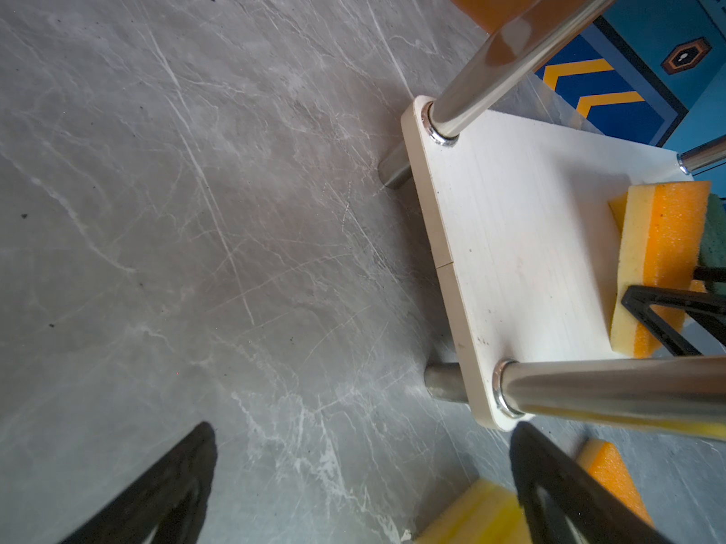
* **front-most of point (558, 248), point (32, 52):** point (32, 52)
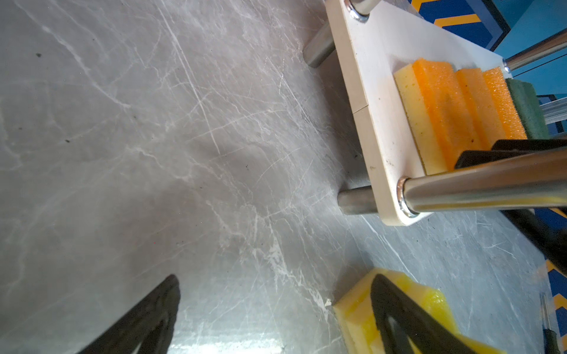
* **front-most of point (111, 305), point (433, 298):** point (111, 305)
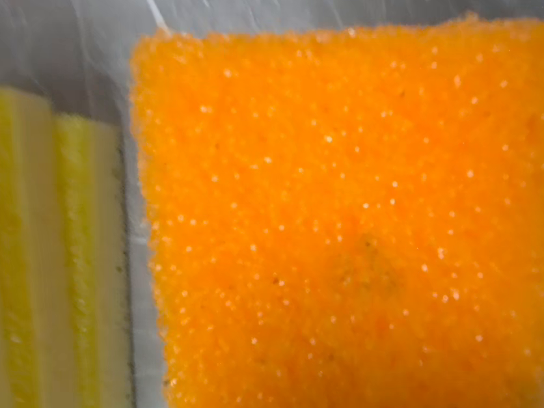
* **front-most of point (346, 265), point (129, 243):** point (346, 265)
